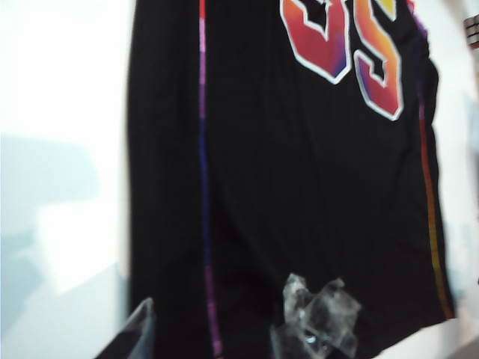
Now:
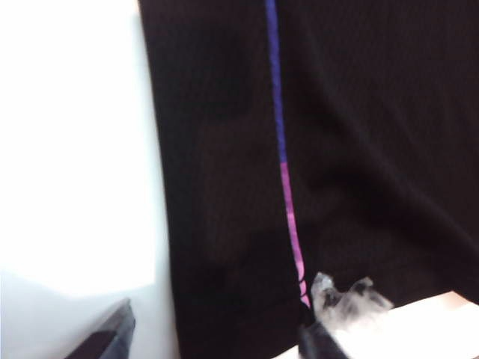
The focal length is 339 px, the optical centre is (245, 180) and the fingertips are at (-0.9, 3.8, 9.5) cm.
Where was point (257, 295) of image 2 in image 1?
out of view
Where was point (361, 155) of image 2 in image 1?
[257, 263]
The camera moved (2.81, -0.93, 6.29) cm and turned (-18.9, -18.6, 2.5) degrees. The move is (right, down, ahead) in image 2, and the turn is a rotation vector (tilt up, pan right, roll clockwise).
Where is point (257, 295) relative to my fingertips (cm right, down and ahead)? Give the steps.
Match in image 1: out of view, so can't triangulate
Depth by eye ≈ 11.9 cm
Right of the camera = (x - centre x) × depth / focal length = (257 - 245) × 11.9 / 339 = 0.4 cm
Down from the camera = (y - centre y) × depth / focal length = (295 - 180) × 11.9 / 339 = 4.0 cm
From the fingertips = (right, down, depth) - fingertips = (0.4, 4.0, 11.9) - (-0.9, 3.8, 9.5) = (1.3, 0.2, 2.4) cm
Between the fingers? no
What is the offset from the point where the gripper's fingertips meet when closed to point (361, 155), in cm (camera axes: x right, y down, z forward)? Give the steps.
Match in image 1: (257, 263)
Lens distortion: small
Without the rotation = (257, 263) rotated by (18.9, 18.6, -2.5) degrees = (373, 147)
Disparity in x = 373 - 361 = 12 px
Pixels from centre = 373 - 245 = 128 px
Depth = (focal length × move right - pixels from centre × move ahead) / disparity = (339 × 2.81 - 128 × 6.29) / 12 = (952.59 - 805.12) / 12 = 147.47 / 12 = 12.3 cm
Right of the camera = (x - centre x) × depth / focal length = (361 - 245) × 12.3 / 339 = 4.2 cm
Down from the camera = (y - centre y) × depth / focal length = (155 - 180) × 12.3 / 339 = -0.9 cm
From the fingertips = (right, down, depth) - fingertips = (4.2, -0.9, 12.3) - (-0.9, 3.8, 9.5) = (5.1, -4.7, 2.8) cm
Between the fingers? no
